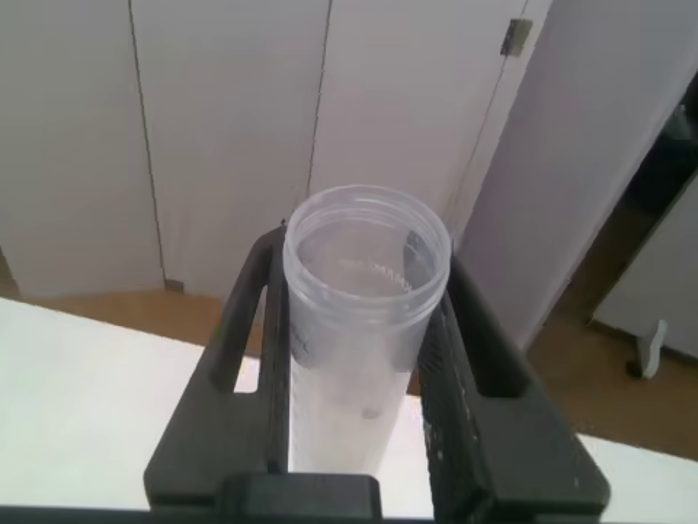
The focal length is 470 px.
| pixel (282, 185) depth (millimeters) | 1128 |
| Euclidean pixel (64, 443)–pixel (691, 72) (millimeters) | 892 |
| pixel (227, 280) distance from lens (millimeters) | 1325 |
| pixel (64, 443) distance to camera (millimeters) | 299 |
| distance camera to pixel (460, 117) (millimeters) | 719 |
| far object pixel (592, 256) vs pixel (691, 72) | pixel (592, 256) |
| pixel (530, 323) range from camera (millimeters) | 1064 |
